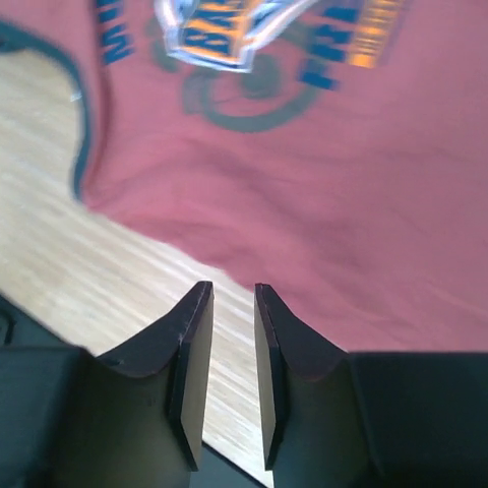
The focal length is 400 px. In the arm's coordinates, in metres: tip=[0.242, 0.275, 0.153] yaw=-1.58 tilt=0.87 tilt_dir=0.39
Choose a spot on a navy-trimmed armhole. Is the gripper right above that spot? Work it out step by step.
Navy-trimmed armhole: at (11, 36)
Going straight down, the gripper lands at: (317, 253)
Error right in the picture ≈ -0.275 m
Error up in the picture ≈ 0.181 m
Picture right, in the arm's axes = (cos(yaw), sin(yaw)) = (cos(-1.58), sin(-1.58)) = (-0.009, -1.000)
Picture up, in the arm's axes = (-sin(yaw), cos(yaw)) = (1.000, -0.009)
Move = error right * picture right + error up * picture up = -0.275 * (-0.009, -1.000) + 0.181 * (1.000, -0.009) = (0.183, 0.273) m
Goal = tip + move = (0.242, 0.275) + (0.183, 0.273) = (0.425, 0.548) m
Length of the move = sqrt(0.183^2 + 0.273^2) = 0.329 m
Lined up (within 0.02 m)? 0.329 >= 0.02, so no
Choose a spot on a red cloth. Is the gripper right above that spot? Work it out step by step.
Red cloth: at (395, 208)
Going straight down, the gripper lands at: (317, 253)
Error right in the picture ≈ 0.050 m
Error up in the picture ≈ 0.031 m
Picture right, in the arm's axes = (cos(yaw), sin(yaw)) = (cos(-1.58), sin(-1.58)) = (-0.009, -1.000)
Picture up, in the arm's axes = (-sin(yaw), cos(yaw)) = (1.000, -0.009)
Move = error right * picture right + error up * picture up = 0.050 * (-0.009, -1.000) + 0.031 * (1.000, -0.009) = (0.031, -0.050) m
Goal = tip + move = (0.242, 0.275) + (0.031, -0.050) = (0.273, 0.225) m
Length of the move = sqrt(0.031^2 + (-0.050)^2) = 0.059 m
Lined up (within 0.02 m)? 0.059 >= 0.02, so no
